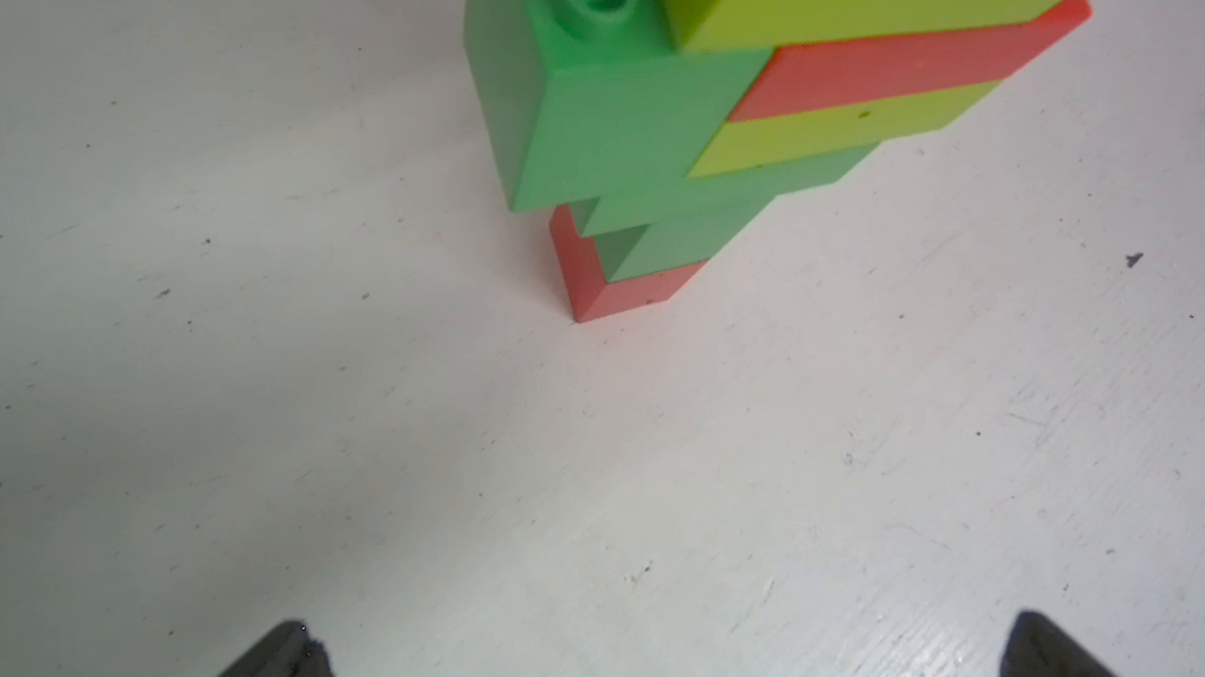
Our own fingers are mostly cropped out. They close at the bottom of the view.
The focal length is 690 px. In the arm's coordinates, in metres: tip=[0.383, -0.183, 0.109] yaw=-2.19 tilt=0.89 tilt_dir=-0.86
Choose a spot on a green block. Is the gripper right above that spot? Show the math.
Green block: at (651, 103)
Spot straight below the gripper: (562, 606)
Offset right in the picture ~ -0.010 m (measured in the arm's xy plane; from this camera angle, the point appears right of the landing spot)
Offset up in the picture ~ 0.064 m
Picture right, in the arm's axes = (cos(yaw), sin(yaw)) = (cos(-2.19), sin(-2.19)) = (-0.580, -0.814)
Picture up, in the arm's axes = (-sin(yaw), cos(yaw)) = (0.814, -0.580)
Move = offset right * picture right + offset up * picture up = -0.010 * (-0.580, -0.814) + 0.064 * (0.814, -0.580) = (0.058, -0.029) m
Target = tip + move = (0.383, -0.183) + (0.058, -0.029) = (0.441, -0.212) m
Length of the move = sqrt(0.058**2 + (-0.029)**2) = 0.065 m
Lined up (within 0.02 m)? 0.065 >= 0.02, so no
